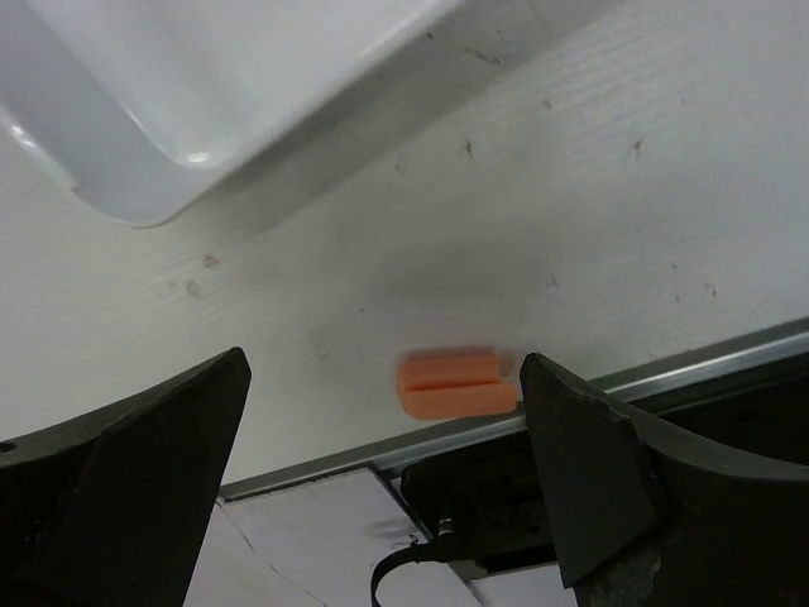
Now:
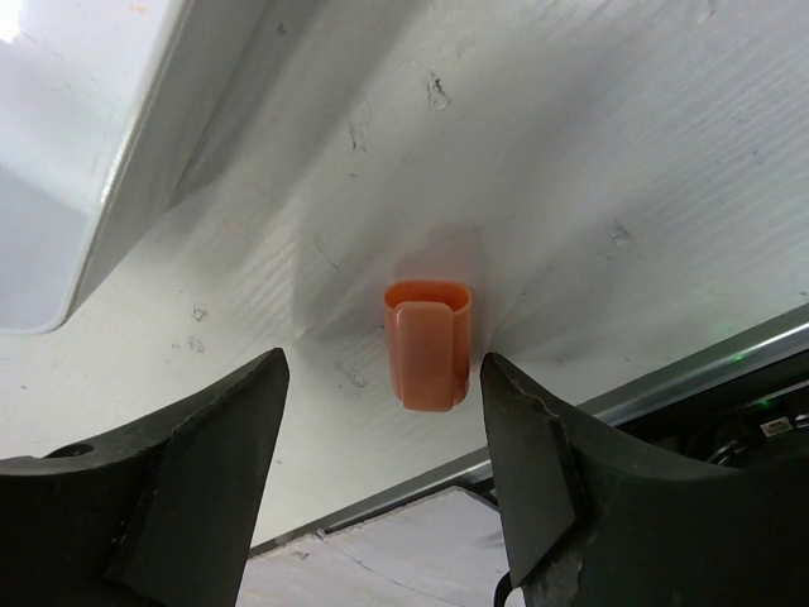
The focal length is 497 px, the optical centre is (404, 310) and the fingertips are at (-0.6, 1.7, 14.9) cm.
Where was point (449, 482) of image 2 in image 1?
[362, 464]
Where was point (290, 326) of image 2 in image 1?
[286, 292]
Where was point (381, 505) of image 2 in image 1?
[292, 479]
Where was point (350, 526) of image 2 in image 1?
[254, 496]
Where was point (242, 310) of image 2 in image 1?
[249, 268]
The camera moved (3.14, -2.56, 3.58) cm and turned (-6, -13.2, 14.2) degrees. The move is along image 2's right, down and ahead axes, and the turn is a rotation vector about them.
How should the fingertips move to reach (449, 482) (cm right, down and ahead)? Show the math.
In image 1: (362, 464)
Lens distortion: small
Without the rotation = (362, 464) rotated by (6, 13.2, -14.2) degrees = (508, 402)
Parallax in y = 402 - 482 = -80 px
Pixels from centre = 402 - 310 = 92 px
Depth = (focal length * move down - pixels from centre * move ahead) / parallax = (497 * (-2.56) - 92 * 3.58) / (-80) = (-1272.32 - 329.36) / (-80) = -1601.68 / (-80) = 20.0 cm
Right of the camera = (x - centre x) * depth / focal length = (449 - 404) * 20.0 / 497 = 1.8 cm
Down from the camera = (y - centre y) * depth / focal length = (482 - 310) * 20.0 / 497 = 6.9 cm
From the fingertips = (right, down, depth) - fingertips = (1.8, 6.9, 20.0) - (-0.6, 1.7, 14.9) = (2.4, 5.2, 5.1) cm
Would closing now pinch that exact spot? no
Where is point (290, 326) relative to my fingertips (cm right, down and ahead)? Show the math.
In image 1: (286, 292)
Lens distortion: small
Without the rotation = (286, 292) rotated by (6, 13.2, -14.2) degrees = (394, 256)
Parallax in x = 394 - 290 = 104 px
Pixels from centre = 394 - 404 = -10 px
Depth = (focal length * move right - pixels from centre * move ahead) / parallax = (497 * 3.14 - (-10) * 3.58) / 104 = (1560.58 - (-35.8)) / 104 = 1596.38 / 104 = 15.3 cm
Right of the camera = (x - centre x) * depth / focal length = (290 - 404) * 15.3 / 497 = -3.5 cm
Down from the camera = (y - centre y) * depth / focal length = (326 - 310) * 15.3 / 497 = 0.5 cm
From the fingertips = (right, down, depth) - fingertips = (-3.5, 0.5, 15.3) - (-0.6, 1.7, 14.9) = (-2.9, -1.2, 0.4) cm
Would closing now pinch that exact spot? maybe
